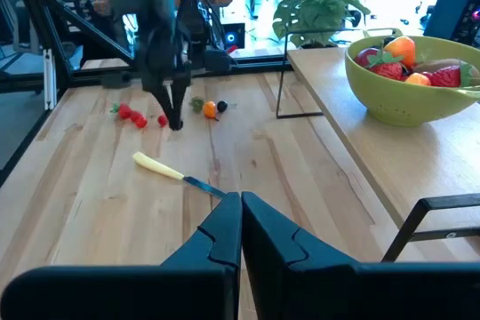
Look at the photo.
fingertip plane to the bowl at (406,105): 0.194 m.
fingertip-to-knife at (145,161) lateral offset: Left by 0.141 m.
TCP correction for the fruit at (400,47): Right by 0.194 m, up by 0.060 m.
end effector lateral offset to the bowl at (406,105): Right by 0.179 m.
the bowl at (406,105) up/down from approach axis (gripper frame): Up by 0.005 m.
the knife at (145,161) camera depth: 0.515 m.
